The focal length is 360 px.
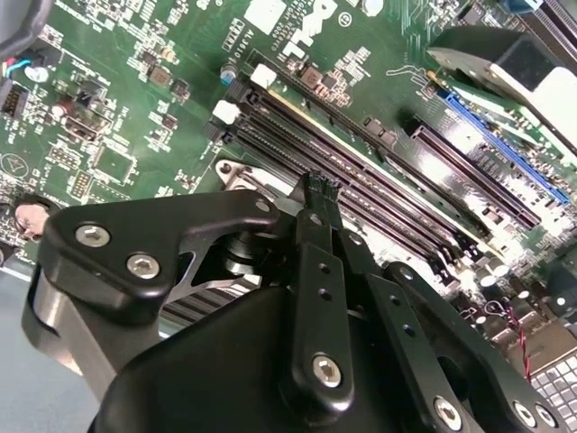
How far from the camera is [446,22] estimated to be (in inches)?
5.57

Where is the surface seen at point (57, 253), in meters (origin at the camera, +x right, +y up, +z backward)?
(-0.044, -0.007, -0.067)

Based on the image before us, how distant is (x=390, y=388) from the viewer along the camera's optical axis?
2.91 inches

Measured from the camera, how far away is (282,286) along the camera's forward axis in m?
0.10

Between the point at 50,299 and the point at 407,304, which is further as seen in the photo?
the point at 407,304

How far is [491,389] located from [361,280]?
0.04 metres

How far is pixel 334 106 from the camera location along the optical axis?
0.16 m

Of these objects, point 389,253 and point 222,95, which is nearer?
point 222,95

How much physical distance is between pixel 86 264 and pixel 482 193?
17.1 cm

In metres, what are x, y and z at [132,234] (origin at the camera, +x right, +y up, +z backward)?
(-0.034, -0.004, -0.079)

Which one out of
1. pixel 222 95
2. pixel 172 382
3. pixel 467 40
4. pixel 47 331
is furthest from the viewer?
pixel 222 95

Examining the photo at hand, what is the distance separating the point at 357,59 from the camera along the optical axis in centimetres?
14.9

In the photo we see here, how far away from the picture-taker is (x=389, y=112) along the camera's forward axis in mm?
161

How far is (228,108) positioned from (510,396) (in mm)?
127

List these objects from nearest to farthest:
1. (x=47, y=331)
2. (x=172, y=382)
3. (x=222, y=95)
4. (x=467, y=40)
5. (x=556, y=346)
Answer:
(x=172, y=382) → (x=47, y=331) → (x=467, y=40) → (x=222, y=95) → (x=556, y=346)

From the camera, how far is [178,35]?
0.14 meters

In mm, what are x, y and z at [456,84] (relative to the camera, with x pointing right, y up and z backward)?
(59, 45, -123)

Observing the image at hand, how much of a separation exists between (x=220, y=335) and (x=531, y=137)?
4.13 inches

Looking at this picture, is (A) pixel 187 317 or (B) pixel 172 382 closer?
(B) pixel 172 382

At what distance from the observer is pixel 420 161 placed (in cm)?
17.3

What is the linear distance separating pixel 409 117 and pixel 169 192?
12.3 cm

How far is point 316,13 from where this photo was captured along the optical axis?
139 mm

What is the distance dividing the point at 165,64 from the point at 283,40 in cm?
5.0
